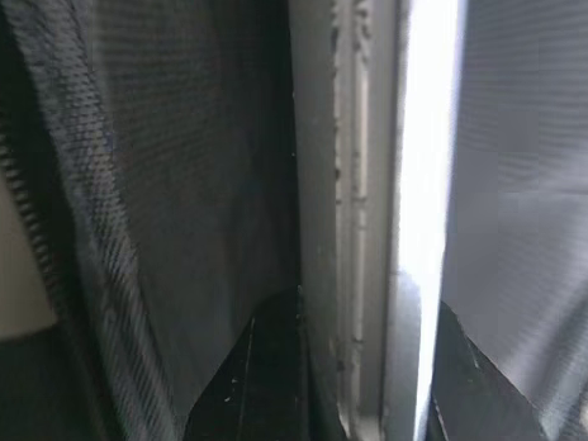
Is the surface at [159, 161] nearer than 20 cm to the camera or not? yes
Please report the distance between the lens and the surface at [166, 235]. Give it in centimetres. 8.1
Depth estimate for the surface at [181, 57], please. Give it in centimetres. 7.4
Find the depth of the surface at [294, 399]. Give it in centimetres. 6.2
